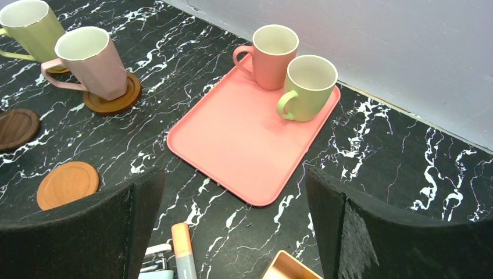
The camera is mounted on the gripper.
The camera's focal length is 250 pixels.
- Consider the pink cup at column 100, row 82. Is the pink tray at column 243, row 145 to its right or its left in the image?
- Right
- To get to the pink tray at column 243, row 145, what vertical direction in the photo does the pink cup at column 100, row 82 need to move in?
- Down
